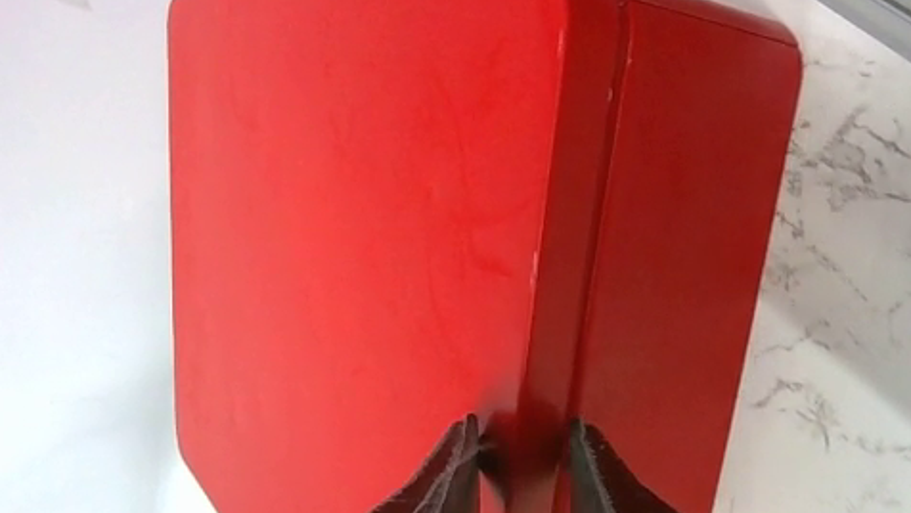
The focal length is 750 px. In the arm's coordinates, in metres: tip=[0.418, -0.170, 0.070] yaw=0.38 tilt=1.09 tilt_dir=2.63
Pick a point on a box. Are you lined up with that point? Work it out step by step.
Box: pixel (385, 219)
Where the gripper would land if it went straight down: (526, 441)
Gap right in the picture ≈ -0.037 m
Gap up in the picture ≈ 0.045 m
Picture right, in the arm's axes = (cos(yaw), sin(yaw)) = (cos(0.38), sin(0.38)) = (0.929, 0.371)
Picture up, in the arm's axes = (-sin(yaw), cos(yaw)) = (-0.371, 0.929)
Move = gap right · picture right + gap up · picture up = -0.037 · (0.929, 0.371) + 0.045 · (-0.371, 0.929) = (-0.051, 0.028) m
New position = tip + move = (0.418, -0.170) + (-0.051, 0.028) = (0.367, -0.142) m
Distance to move = √((-0.051)² + 0.028²) = 0.058 m
Lined up (within 0.02 m)? 0.058 ≥ 0.02, so no
